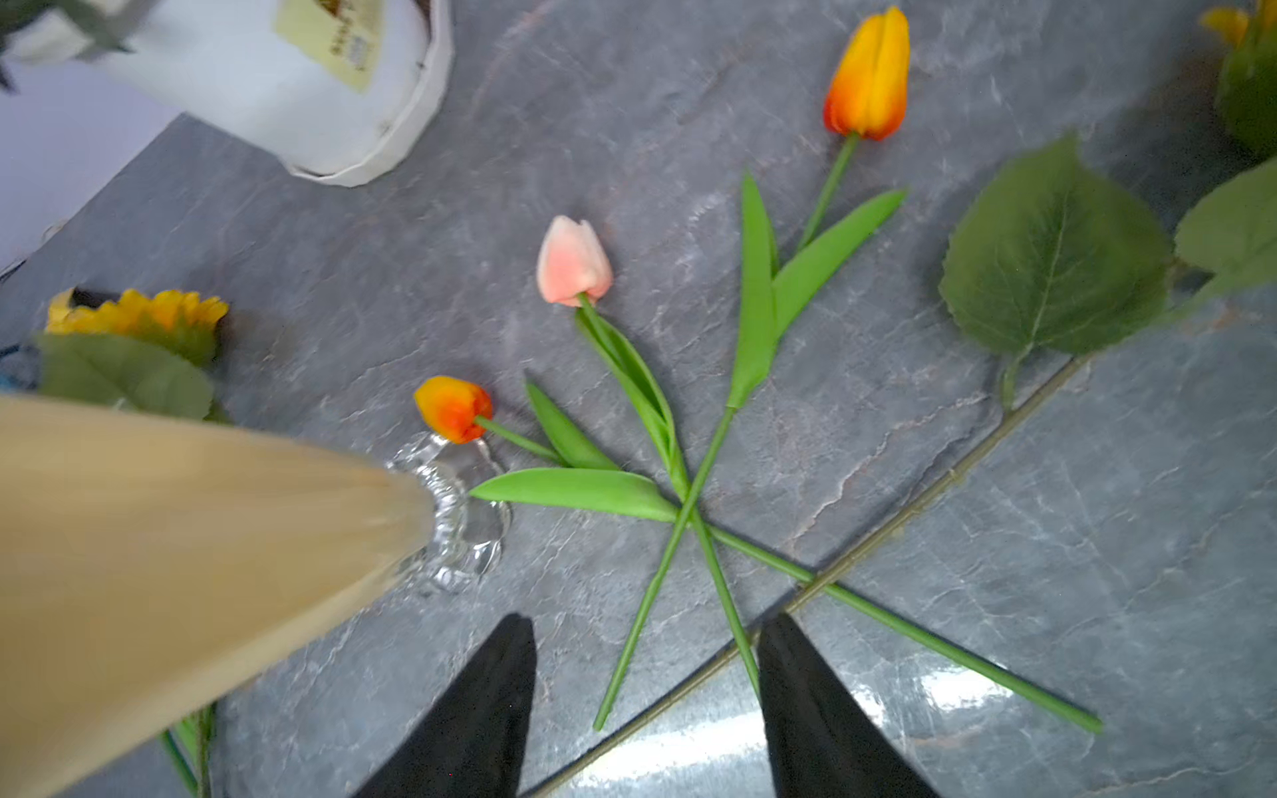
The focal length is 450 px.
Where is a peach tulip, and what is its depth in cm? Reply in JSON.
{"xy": [574, 270], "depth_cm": 22.4}
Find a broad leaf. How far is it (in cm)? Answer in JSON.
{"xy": [1057, 256], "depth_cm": 17.2}
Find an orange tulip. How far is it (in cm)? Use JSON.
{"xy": [871, 78], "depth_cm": 18.4}
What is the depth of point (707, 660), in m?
0.214
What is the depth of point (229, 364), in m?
0.352
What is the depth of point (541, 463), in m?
0.252
